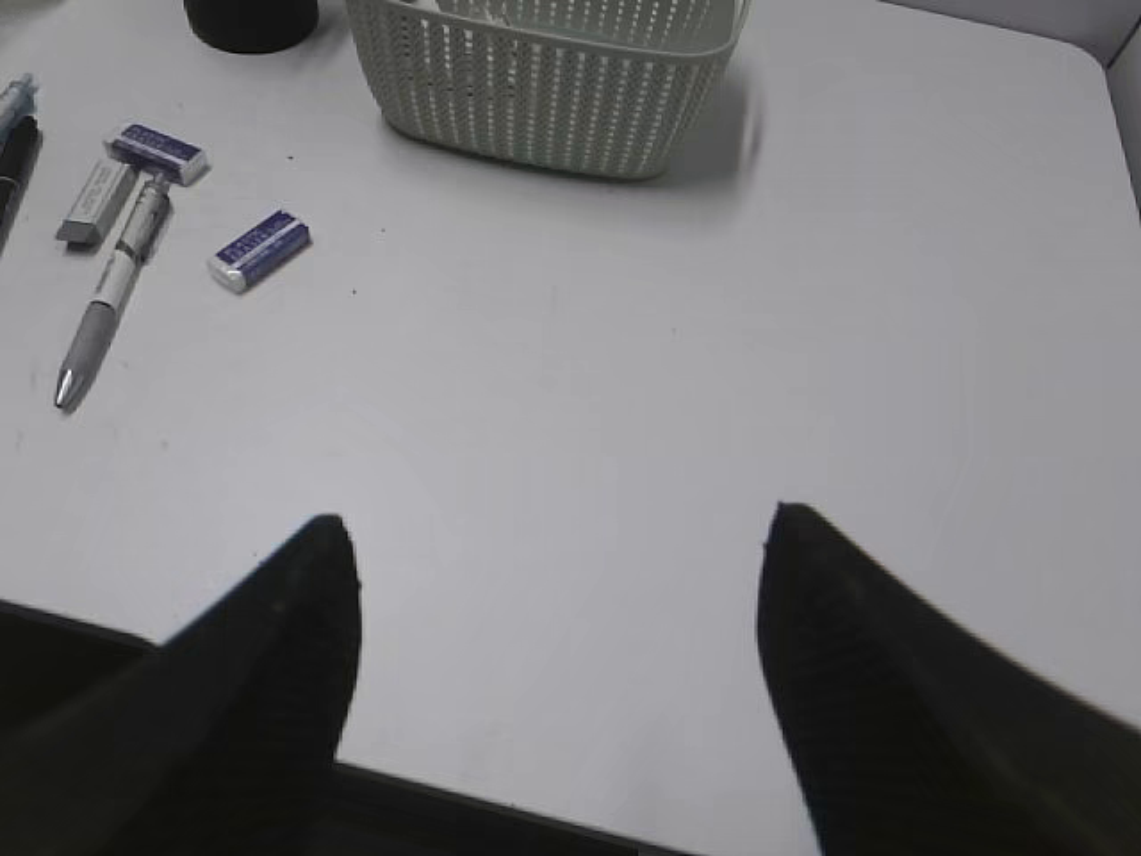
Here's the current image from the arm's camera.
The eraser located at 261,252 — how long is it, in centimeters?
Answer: It's 5.0 centimeters long.
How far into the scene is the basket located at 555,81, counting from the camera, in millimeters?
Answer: Estimated at 437 millimeters.
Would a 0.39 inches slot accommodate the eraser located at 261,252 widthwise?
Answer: nope
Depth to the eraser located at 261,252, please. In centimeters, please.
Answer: Maybe 42.8 centimeters.
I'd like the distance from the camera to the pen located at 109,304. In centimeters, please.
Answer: 40.5 centimeters or so.
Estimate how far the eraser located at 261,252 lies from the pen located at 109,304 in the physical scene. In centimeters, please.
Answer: Roughly 7.1 centimeters in a straight line.
